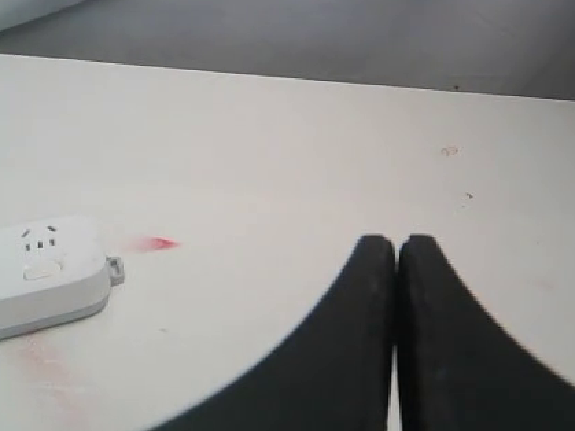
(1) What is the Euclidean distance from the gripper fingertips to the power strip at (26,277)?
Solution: 12.2 inches.
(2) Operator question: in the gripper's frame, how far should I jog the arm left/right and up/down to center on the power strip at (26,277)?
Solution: Left by 7.4 inches; down by 4.9 inches.
